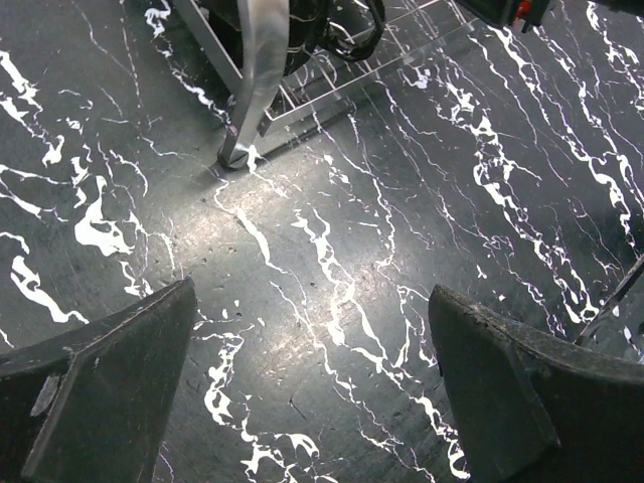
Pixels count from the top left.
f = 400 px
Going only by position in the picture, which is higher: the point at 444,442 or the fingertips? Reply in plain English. In the picture, the fingertips appear higher than the point at 444,442.
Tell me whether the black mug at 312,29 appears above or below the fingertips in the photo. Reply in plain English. In the photo, the black mug at 312,29 is above the fingertips.
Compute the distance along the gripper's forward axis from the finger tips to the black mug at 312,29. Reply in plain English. Looking down the gripper's axis, the fingertips are behind the black mug at 312,29 by 19.1 centimeters.
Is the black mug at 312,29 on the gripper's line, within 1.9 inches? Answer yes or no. yes
